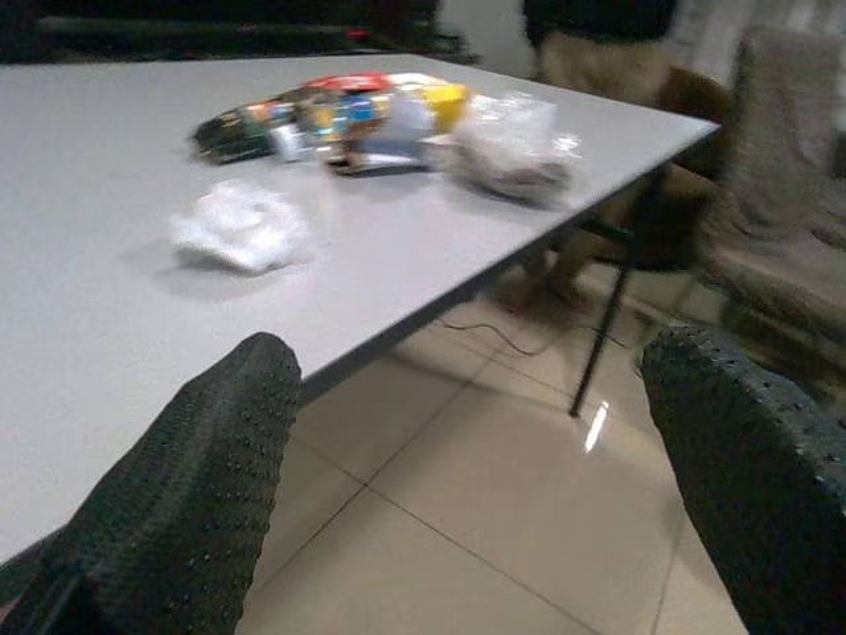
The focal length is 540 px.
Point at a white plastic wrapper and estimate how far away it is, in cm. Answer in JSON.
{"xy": [242, 225], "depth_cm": 29.2}
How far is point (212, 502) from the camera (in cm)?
6.6
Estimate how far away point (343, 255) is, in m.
0.336
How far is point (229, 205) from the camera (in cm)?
29.1
